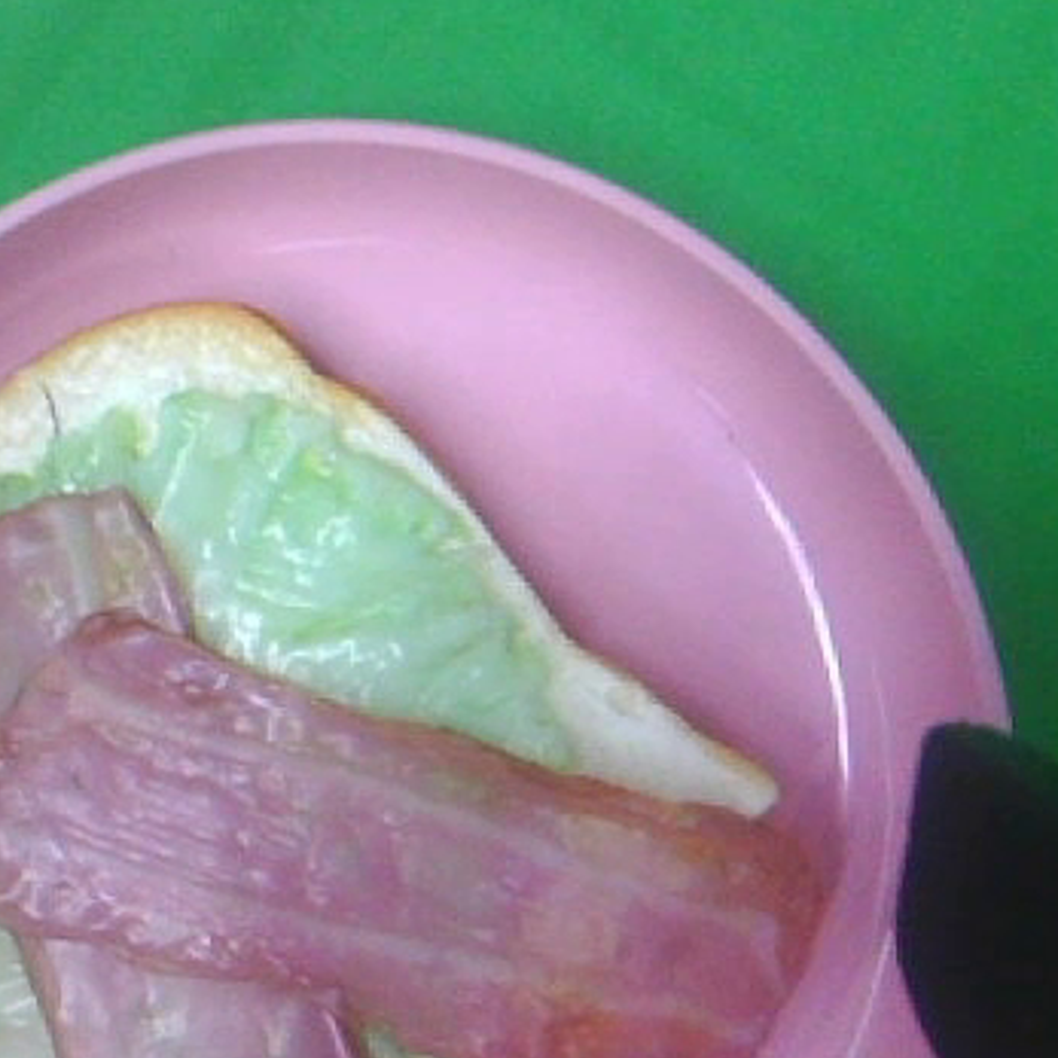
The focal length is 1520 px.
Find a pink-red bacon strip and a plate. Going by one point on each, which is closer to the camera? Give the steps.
Pink-red bacon strip: at (172, 809), depth ≈ 23.0 cm
Plate: at (681, 461), depth ≈ 25.5 cm
Compare the depths: 23.0 < 25.5
Answer: pink-red bacon strip
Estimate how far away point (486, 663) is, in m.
0.24
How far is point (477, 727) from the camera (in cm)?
23.6
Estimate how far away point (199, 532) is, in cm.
24.5
